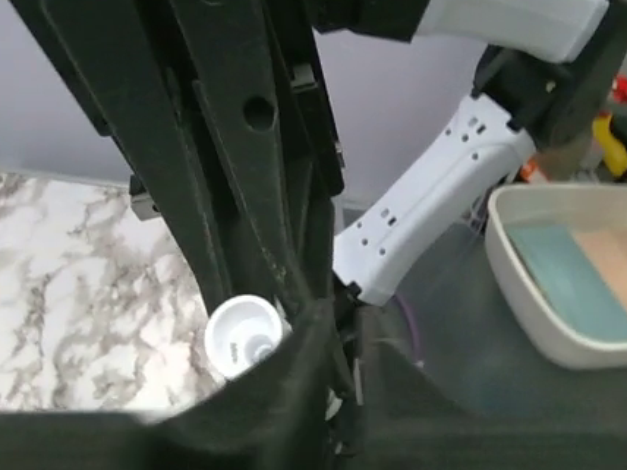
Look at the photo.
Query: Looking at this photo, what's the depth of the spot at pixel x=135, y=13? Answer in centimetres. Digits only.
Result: 14.6
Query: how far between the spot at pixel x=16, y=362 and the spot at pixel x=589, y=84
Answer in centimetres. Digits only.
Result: 54.8
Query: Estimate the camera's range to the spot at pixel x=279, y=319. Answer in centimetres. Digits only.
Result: 13.3
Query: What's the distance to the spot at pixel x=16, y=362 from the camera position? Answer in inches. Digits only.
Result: 21.7
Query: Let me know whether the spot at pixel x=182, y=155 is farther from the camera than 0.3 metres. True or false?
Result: False.
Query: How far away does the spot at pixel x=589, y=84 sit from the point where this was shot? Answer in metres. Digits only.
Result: 0.408
